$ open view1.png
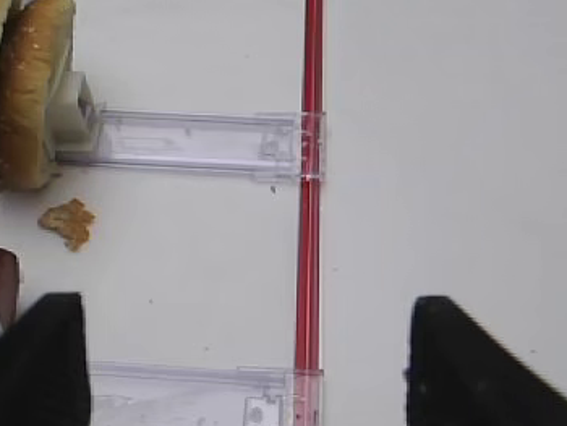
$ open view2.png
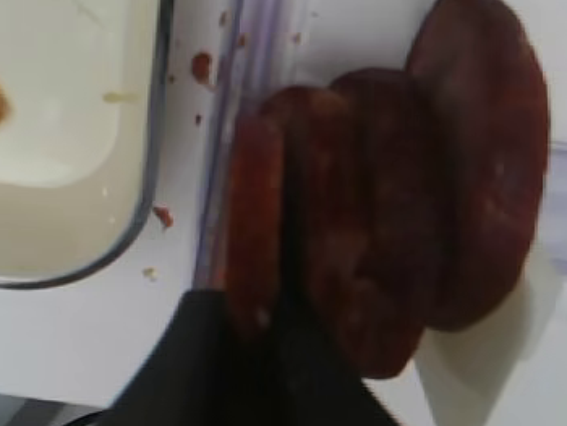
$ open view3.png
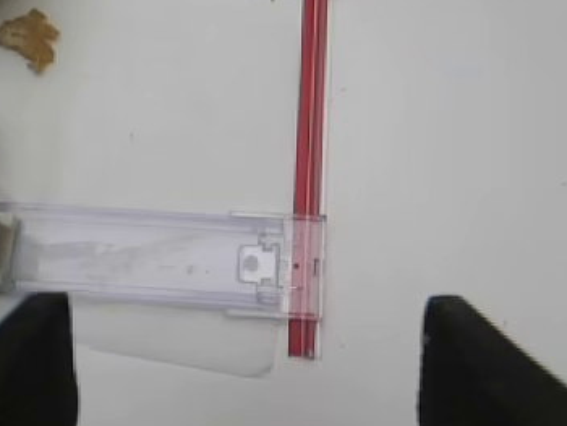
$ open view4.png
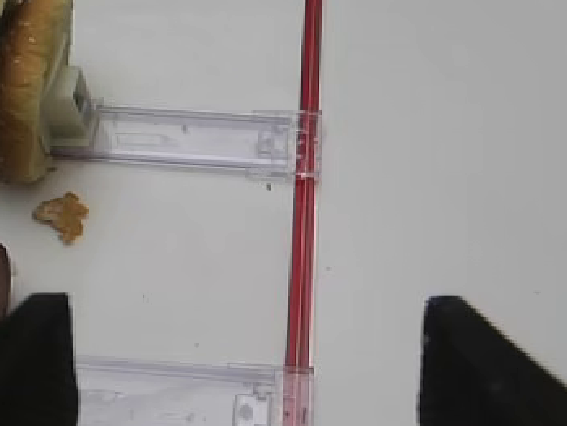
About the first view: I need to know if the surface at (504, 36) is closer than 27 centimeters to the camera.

No

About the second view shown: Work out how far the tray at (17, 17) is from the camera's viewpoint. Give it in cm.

It's 15.8 centimeters away.

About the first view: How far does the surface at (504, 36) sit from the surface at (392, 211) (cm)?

13.5 centimeters or so.

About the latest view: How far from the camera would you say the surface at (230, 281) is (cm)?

About 36.3 centimeters from the camera.

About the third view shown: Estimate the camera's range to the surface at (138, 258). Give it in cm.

Estimated at 29.8 centimeters.

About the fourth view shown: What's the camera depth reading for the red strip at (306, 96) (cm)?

About 41.7 centimeters.

